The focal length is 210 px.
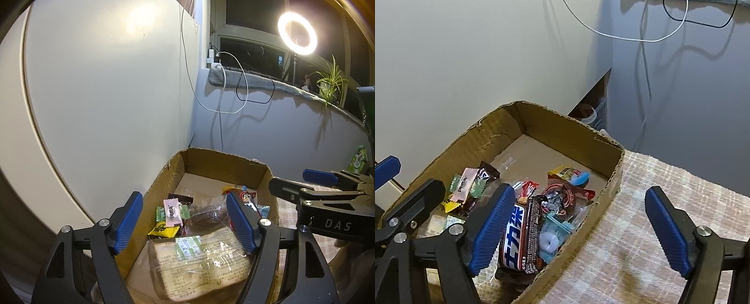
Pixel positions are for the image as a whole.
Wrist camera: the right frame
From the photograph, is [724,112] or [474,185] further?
[724,112]

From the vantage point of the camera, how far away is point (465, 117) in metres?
0.273

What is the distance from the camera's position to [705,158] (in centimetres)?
63.4

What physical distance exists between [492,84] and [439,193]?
214mm

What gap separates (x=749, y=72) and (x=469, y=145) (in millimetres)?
634

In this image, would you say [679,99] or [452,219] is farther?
[679,99]

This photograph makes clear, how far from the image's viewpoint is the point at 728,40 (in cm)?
33.8

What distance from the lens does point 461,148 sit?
233mm

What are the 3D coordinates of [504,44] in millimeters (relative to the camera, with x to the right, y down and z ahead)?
(-90, -158, 275)

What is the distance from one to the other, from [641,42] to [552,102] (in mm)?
324

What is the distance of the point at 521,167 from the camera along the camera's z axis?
25.9cm

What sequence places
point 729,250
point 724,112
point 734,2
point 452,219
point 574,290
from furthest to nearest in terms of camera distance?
point 724,112, point 734,2, point 452,219, point 574,290, point 729,250

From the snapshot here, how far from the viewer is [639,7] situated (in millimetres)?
423

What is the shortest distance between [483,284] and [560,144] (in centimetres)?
18.0

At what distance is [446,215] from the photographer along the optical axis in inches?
7.64

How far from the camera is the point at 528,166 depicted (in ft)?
0.849

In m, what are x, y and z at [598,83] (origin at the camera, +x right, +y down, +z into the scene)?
(0.119, -0.227, 0.664)
